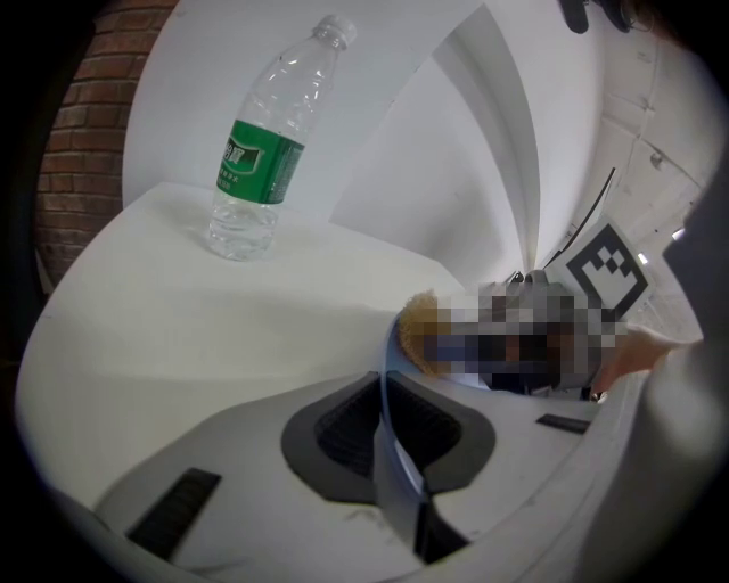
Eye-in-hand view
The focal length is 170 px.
> What depth does the camera see pixel (243, 342) at in centimetres? Return JSON.
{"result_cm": 10.0}
> What depth does the camera see pixel (485, 204) at in centimetres? Return JSON.
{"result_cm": 85.7}
> What depth does the camera see pixel (473, 147) at in centimetres? Return JSON.
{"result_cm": 54.0}
> What depth does the camera see pixel (286, 382) at in centimetres? Return JSON.
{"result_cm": 9.9}
> What depth does the camera see pixel (484, 277) at in centimetres? Return JSON.
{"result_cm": 180.3}
> What depth does the camera see pixel (229, 368) at in centimetres? Return JSON.
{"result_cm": 8.4}
